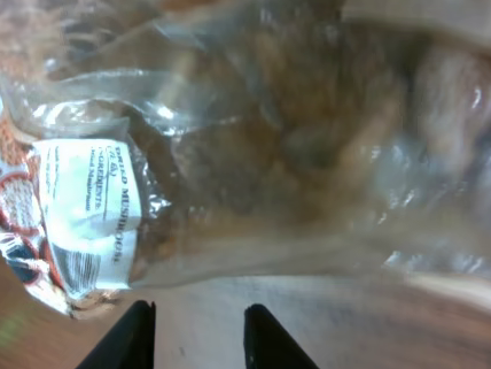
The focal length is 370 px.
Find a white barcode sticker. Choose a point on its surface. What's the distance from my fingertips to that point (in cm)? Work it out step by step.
Where the fingertips would meet: pixel (202, 321), depth ≈ 9.5 cm
White barcode sticker: pixel (87, 186), depth ≈ 10.2 cm
Ahead = object depth − fingertip depth = 10.2 − 9.5 = 0.7 cm
Right of the fingertips ≈ -3.1 cm
Down from the fingertips ≈ -3.4 cm
Total distance = √(ahead² + right² + down²) = √(0.7² + (-3.1)² + (-3.4)²) = 4.7 cm
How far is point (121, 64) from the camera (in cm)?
10.9
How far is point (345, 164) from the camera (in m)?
0.105
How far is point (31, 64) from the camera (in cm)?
11.1
